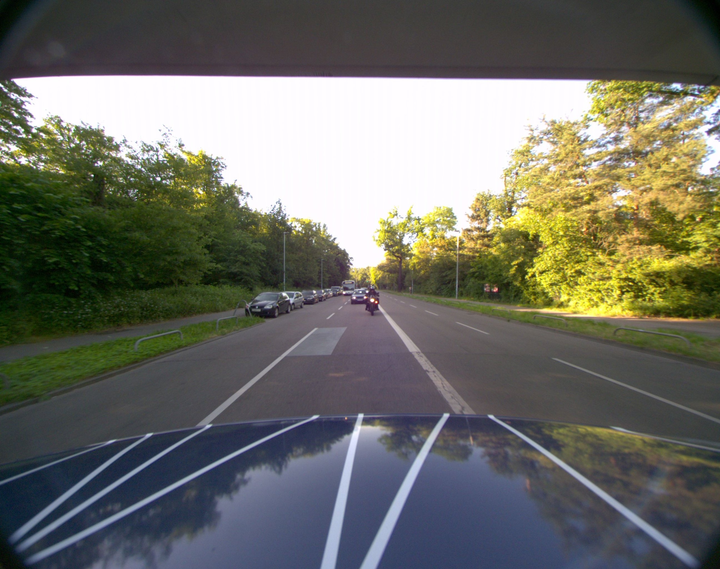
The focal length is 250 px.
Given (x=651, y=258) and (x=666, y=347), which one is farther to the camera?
(x=651, y=258)

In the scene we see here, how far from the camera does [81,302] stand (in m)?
8.71

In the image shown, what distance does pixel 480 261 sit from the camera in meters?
29.2

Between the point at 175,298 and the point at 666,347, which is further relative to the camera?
the point at 175,298

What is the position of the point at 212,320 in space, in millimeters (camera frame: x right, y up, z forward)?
(-8124, -1786, 13808)

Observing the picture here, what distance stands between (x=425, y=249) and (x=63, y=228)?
44983 mm

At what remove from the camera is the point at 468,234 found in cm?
3317

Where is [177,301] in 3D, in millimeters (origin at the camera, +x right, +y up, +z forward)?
(-10710, -809, 14746)

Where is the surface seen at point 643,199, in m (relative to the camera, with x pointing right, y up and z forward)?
(15.08, 4.70, 13.53)

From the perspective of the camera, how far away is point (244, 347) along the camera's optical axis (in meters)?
7.73

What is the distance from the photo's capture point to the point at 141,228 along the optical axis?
10808 mm

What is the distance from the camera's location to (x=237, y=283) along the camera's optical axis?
81.3ft

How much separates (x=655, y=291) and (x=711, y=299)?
2.15 m

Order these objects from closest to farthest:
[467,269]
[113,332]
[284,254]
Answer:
[113,332] < [467,269] < [284,254]

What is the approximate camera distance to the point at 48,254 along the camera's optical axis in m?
7.75

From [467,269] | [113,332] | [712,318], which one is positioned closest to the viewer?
[113,332]

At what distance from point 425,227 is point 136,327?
196ft

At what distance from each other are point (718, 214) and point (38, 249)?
25.4m

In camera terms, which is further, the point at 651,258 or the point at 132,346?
the point at 651,258

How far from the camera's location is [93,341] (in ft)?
26.8

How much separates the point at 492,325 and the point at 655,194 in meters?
9.48

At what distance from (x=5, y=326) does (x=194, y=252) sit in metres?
5.90

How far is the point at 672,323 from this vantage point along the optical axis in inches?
443
